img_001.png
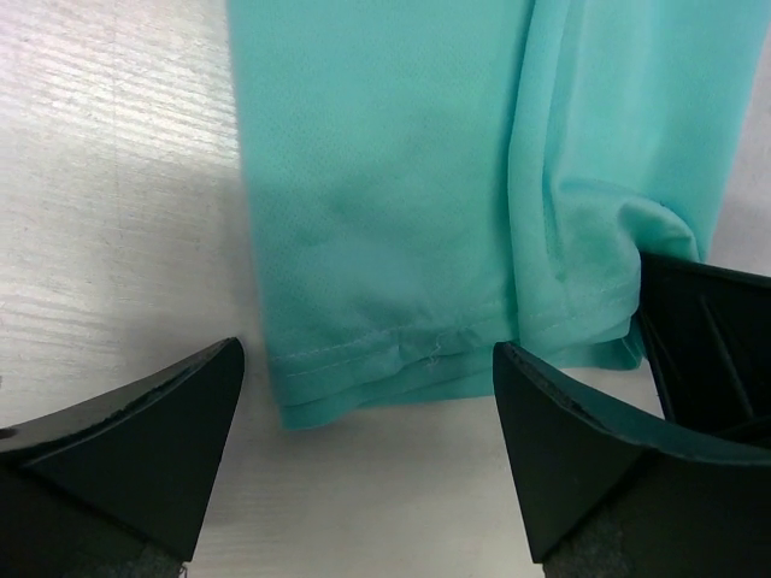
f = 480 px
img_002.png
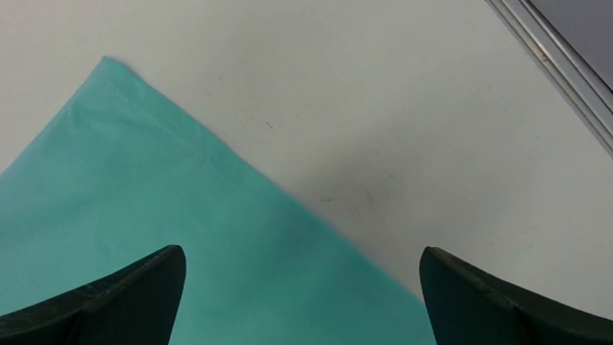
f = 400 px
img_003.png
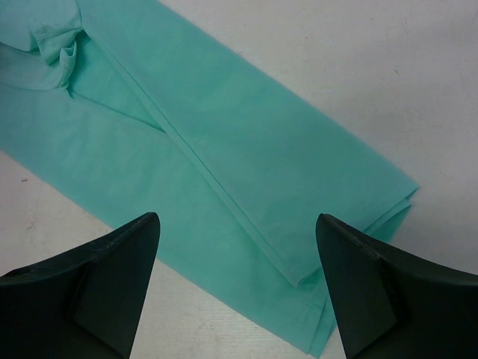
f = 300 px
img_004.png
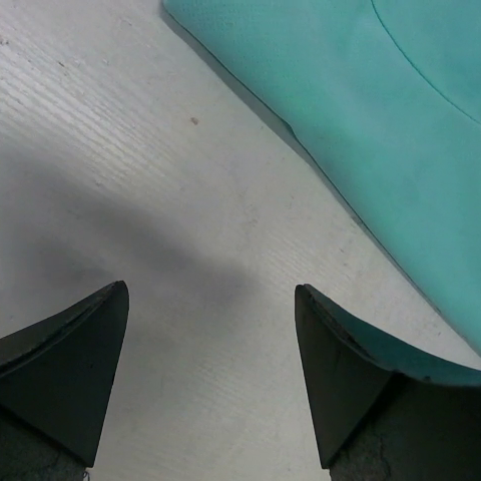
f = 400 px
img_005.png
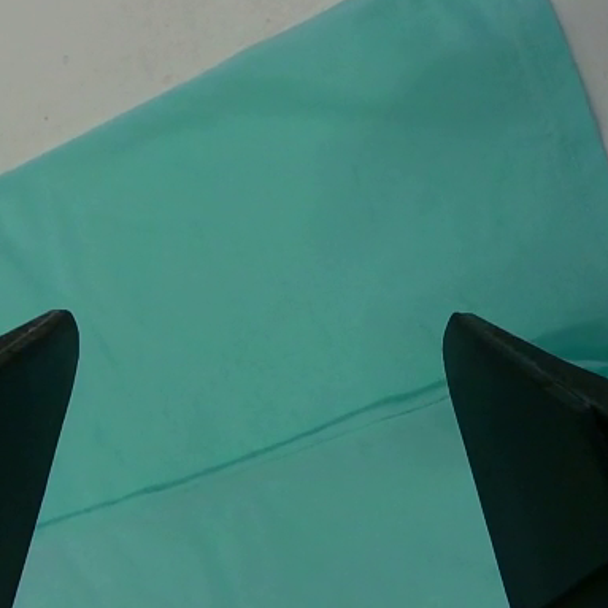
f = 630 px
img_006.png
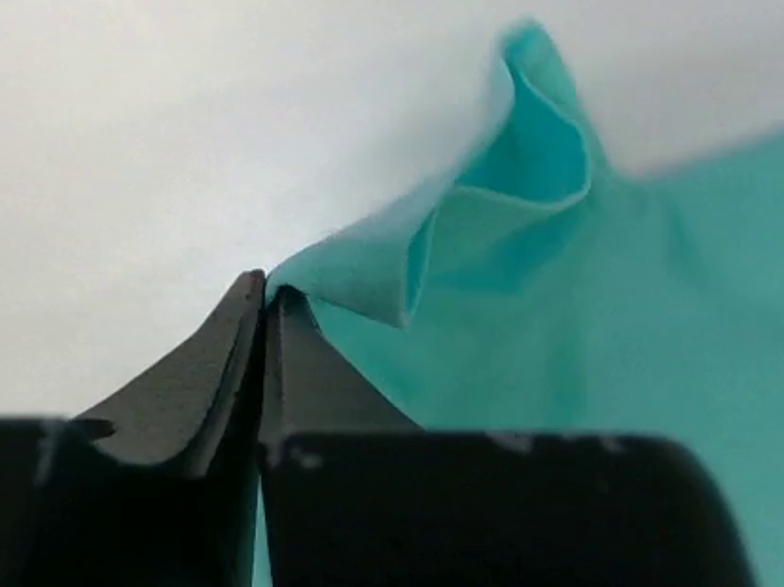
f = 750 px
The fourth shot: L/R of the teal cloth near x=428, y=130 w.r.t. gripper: right
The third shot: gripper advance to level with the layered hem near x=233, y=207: 3 inches
